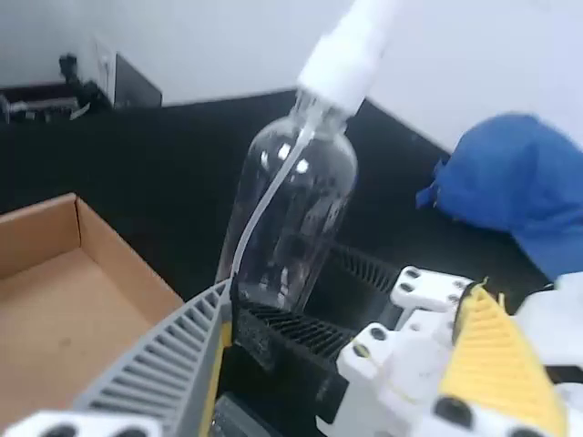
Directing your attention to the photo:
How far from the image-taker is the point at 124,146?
45.8 centimetres

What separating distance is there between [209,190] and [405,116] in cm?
37.2

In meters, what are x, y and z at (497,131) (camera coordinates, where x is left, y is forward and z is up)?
(-0.241, 0.462, 0.091)

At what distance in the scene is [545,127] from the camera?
453 mm

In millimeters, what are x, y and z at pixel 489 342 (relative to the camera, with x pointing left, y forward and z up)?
(-50, 99, -31)

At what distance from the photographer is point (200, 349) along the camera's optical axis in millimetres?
97

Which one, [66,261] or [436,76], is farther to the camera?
[436,76]

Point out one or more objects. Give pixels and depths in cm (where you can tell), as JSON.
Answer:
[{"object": "cardboard box", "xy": [56, 300], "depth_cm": 30.4}, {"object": "clear bottle", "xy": [291, 218]}]

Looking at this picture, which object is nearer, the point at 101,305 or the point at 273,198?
the point at 273,198

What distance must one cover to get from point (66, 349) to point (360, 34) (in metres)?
0.267

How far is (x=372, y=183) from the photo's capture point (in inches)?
20.32

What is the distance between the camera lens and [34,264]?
317 mm

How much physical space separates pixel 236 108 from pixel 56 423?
54.6 cm

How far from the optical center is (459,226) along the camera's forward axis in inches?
19.27

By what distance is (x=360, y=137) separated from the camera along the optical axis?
598mm

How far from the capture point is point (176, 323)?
105mm

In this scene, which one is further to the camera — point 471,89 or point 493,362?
point 471,89

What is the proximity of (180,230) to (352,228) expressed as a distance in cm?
18.2
